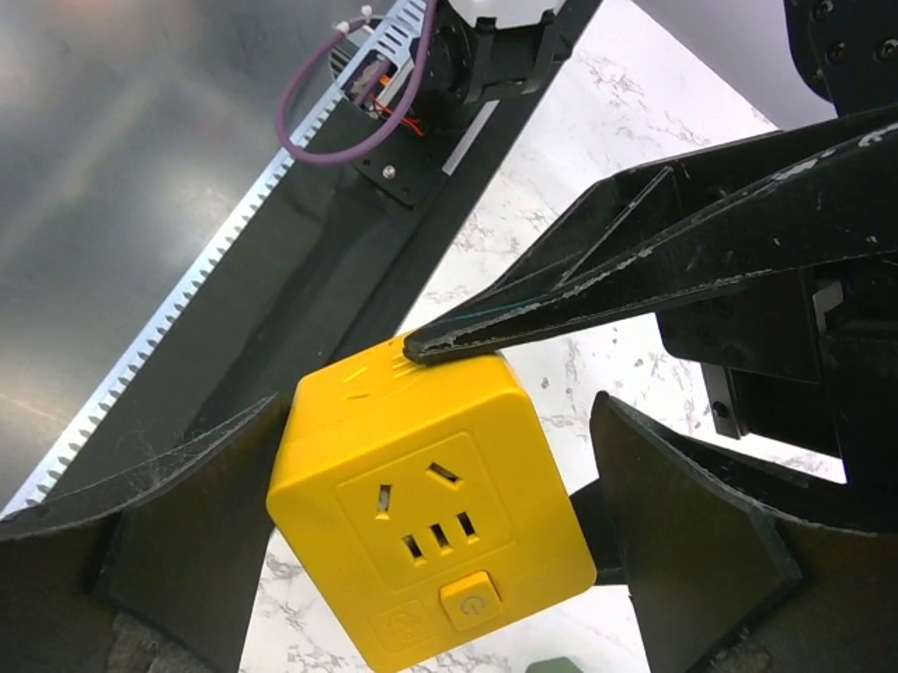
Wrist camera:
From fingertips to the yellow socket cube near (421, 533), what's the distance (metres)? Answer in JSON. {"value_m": 0.039}
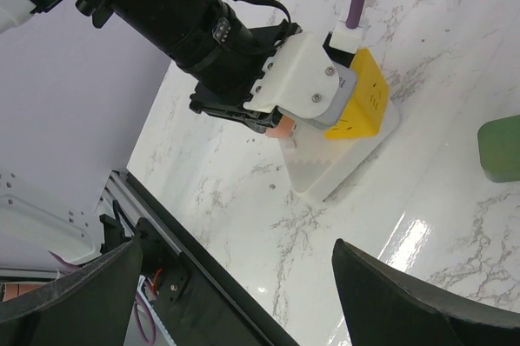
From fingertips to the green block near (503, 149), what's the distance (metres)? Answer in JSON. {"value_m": 0.249}
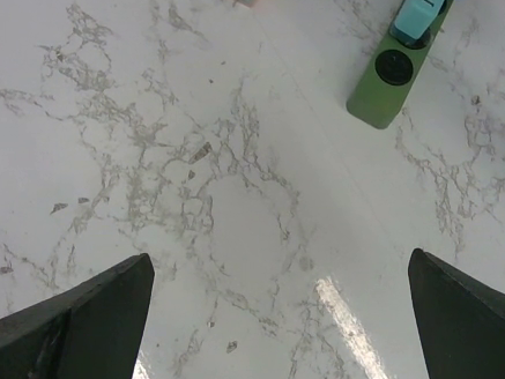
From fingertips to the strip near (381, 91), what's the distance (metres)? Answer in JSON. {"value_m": 0.305}
